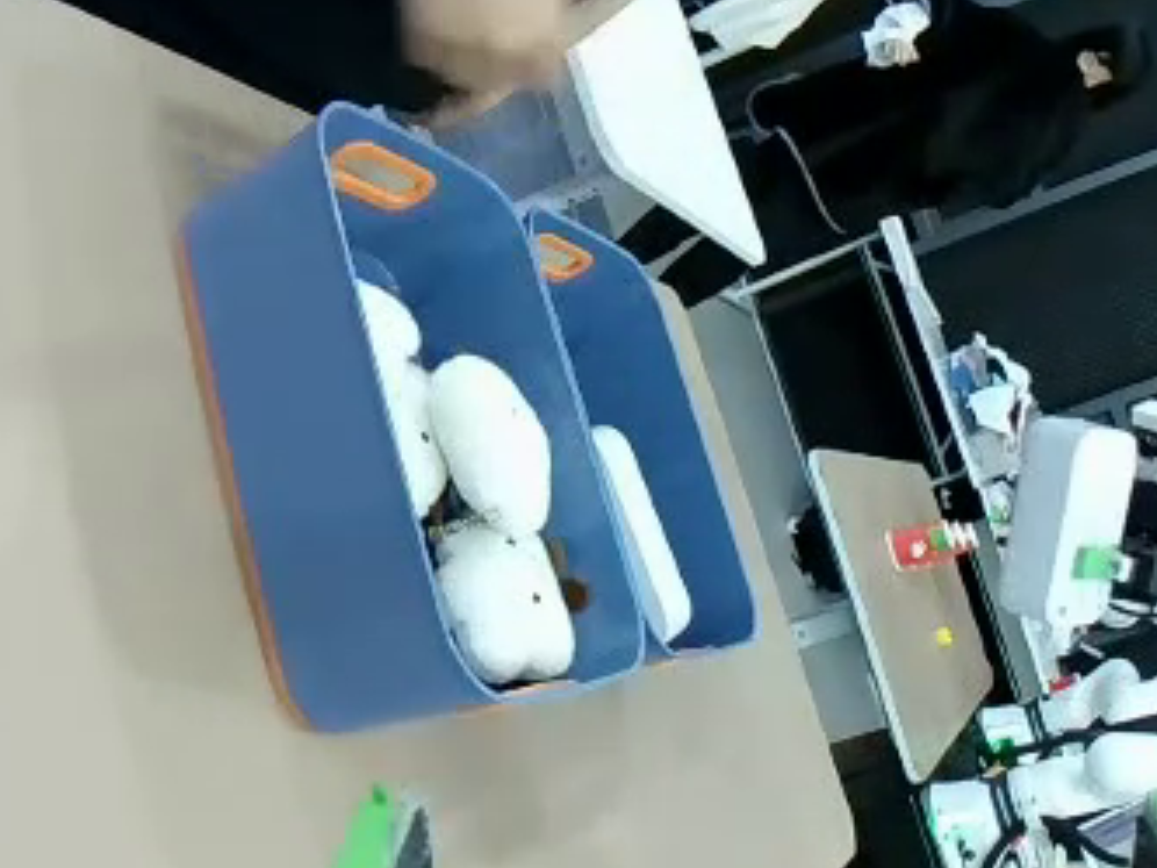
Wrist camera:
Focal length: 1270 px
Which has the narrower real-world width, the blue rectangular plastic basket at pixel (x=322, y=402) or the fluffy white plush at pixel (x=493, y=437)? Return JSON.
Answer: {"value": "fluffy white plush"}
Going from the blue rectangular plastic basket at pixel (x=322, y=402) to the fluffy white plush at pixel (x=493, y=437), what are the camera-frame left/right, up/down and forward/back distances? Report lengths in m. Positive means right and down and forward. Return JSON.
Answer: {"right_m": 0.052, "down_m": 0.012, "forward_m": 0.106}
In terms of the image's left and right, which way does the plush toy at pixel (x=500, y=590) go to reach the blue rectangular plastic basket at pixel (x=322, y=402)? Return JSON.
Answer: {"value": "left"}
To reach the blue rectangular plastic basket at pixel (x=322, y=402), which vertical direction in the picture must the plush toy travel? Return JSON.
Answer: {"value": "up"}
